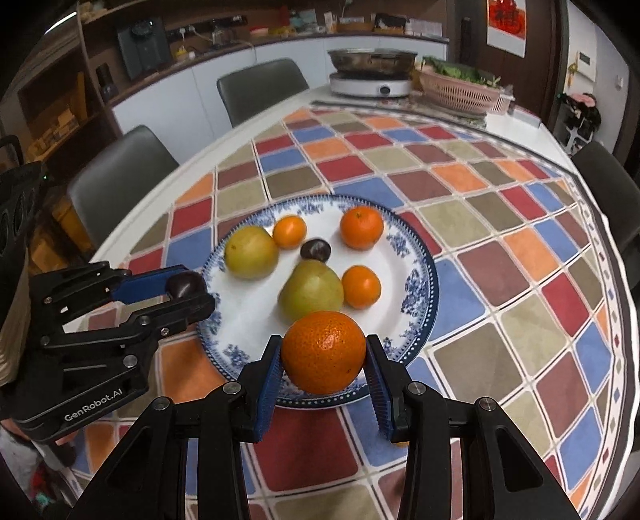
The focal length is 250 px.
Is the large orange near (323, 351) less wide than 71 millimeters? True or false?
true
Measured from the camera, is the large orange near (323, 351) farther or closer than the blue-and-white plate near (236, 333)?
closer
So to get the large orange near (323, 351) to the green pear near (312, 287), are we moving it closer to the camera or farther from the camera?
farther
